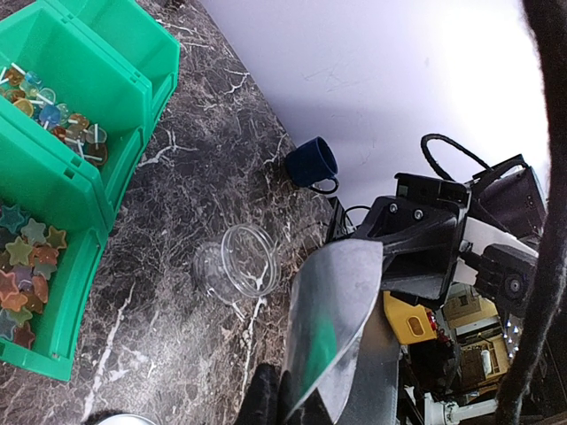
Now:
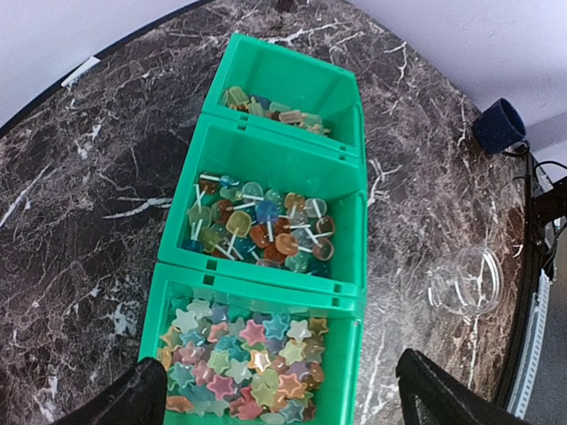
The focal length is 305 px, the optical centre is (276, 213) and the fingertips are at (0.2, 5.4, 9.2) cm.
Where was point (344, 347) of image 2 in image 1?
[73, 258]
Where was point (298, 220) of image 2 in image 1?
[74, 137]
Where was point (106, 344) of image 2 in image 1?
out of view
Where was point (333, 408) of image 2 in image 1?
[48, 330]
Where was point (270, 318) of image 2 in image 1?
[10, 205]
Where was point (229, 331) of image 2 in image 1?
out of view
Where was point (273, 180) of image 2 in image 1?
[69, 95]
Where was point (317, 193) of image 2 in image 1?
[102, 121]
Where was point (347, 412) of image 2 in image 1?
[65, 340]
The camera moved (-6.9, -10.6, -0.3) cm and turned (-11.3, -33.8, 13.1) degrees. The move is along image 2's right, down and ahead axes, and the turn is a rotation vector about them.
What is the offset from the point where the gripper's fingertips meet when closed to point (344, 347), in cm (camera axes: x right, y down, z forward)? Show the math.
Match in image 1: (73, 258)
Lens distortion: large, but it mostly cancels out here
With the camera's turn undone = (73, 258) rotated by (11.3, 33.8, -13.1) degrees = (283, 212)
Parallax in y = 212 - 347 = -135 px
Pixels from centre = 212 - 213 = -1 px
Depth = (focal length × move down - pixels from centre × move ahead) / parallax = (305 × (-10.6) - (-1) × (-0.3)) / (-135) = (-3233 - 0.3) / (-135) = -3233.3 / (-135) = 24.0 cm
Right of the camera ≈ 5.8 cm
Down from the camera ≈ 11.4 cm
Offset = (right, down, depth) - fingertips = (5.8, 11.4, 24.0) - (0.2, 5.4, 9.2) = (5.6, 6.0, 14.8) cm
Would the fingertips close on that exact spot? no
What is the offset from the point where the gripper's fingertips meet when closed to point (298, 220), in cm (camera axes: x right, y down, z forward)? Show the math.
Match in image 1: (74, 137)
Lens distortion: large, but it mostly cancels out here
With the camera's turn undone = (74, 137) rotated by (11.3, 33.8, -13.1) degrees = (256, 112)
Parallax in y = 112 - 220 = -108 px
Pixels from centre = 112 - 213 = -101 px
Depth = (focal length × move down - pixels from centre × move ahead) / parallax = (305 × (-10.6) - (-101) × (-0.3)) / (-108) = (-3233 - 30.3) / (-108) = -3263.3 / (-108) = 30.2 cm
Right of the camera = (x - centre x) × depth / focal length = (298 - 276) × 30.2 / 305 = 2.2 cm
Down from the camera = (y - centre y) × depth / focal length = (220 - 213) × 30.2 / 305 = 0.7 cm
Offset = (right, down, depth) - fingertips = (2.2, 0.7, 30.2) - (0.2, 5.4, 9.2) = (2.0, -4.7, 21.0) cm
Would the fingertips close on that exact spot? no
